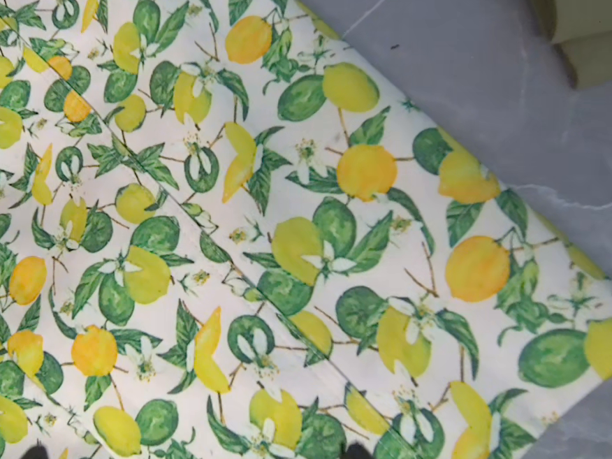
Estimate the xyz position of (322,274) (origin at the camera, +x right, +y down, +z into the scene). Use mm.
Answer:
(5, 18, 208)

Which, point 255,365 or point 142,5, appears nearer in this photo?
point 255,365

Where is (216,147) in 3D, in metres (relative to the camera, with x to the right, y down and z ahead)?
(-0.042, -0.035, 0.209)

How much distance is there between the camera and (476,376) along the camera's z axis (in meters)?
0.203

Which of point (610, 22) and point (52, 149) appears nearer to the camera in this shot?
point (610, 22)

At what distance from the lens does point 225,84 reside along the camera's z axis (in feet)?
0.706

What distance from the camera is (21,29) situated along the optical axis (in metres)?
0.247

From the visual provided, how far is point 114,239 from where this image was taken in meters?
0.213

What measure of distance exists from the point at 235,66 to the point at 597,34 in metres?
0.143

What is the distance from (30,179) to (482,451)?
244 mm

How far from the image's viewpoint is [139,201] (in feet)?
0.711

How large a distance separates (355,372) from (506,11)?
0.518 feet

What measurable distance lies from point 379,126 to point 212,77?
0.257 feet

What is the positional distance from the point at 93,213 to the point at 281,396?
12.1cm

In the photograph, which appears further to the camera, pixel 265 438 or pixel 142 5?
pixel 142 5

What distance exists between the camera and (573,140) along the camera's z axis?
0.713 ft

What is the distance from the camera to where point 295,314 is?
0.204 m

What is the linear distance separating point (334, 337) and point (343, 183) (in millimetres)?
61

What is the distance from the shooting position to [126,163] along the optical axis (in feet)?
0.727

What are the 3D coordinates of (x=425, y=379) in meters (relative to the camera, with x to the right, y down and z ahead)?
(0.043, 0.054, 0.203)

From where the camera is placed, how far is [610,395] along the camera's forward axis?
0.680ft
